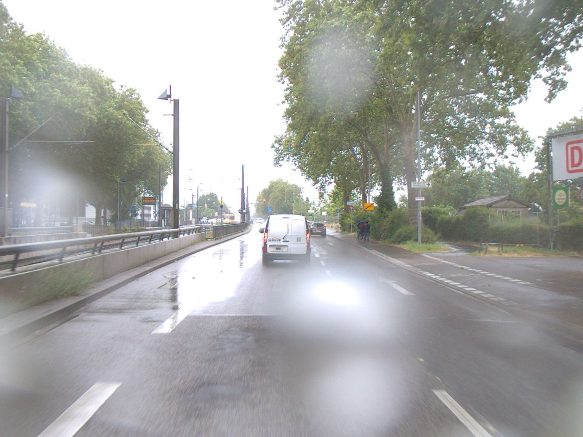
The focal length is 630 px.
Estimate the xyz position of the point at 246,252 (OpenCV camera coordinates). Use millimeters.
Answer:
(-1544, 1115, 21808)

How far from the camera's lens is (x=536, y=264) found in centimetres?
2246

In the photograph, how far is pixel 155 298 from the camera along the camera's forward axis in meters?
12.2

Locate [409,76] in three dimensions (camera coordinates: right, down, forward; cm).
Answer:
(474, -542, 2541)

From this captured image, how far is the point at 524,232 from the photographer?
117 ft

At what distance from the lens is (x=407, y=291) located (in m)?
14.7

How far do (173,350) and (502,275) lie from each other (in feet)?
44.5

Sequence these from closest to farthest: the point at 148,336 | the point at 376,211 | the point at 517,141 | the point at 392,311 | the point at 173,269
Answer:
the point at 148,336
the point at 392,311
the point at 173,269
the point at 517,141
the point at 376,211

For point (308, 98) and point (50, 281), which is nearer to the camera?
point (50, 281)

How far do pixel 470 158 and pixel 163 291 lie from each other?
36.7m

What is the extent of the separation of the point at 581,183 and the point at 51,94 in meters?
45.1

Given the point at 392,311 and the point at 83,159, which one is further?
the point at 83,159

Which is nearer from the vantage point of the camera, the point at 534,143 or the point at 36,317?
the point at 36,317

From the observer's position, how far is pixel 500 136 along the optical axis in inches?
1796

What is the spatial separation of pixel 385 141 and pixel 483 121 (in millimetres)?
8062

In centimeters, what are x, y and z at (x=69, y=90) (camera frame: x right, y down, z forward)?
(-2064, -1137, 5885)

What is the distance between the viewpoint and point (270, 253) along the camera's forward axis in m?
21.8

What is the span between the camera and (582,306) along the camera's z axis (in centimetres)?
1162

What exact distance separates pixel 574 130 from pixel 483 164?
41.2ft

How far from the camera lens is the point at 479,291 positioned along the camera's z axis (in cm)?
1501

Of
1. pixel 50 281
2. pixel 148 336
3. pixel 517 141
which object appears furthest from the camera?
pixel 517 141

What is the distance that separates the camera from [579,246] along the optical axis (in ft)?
98.0

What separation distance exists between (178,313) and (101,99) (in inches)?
2596
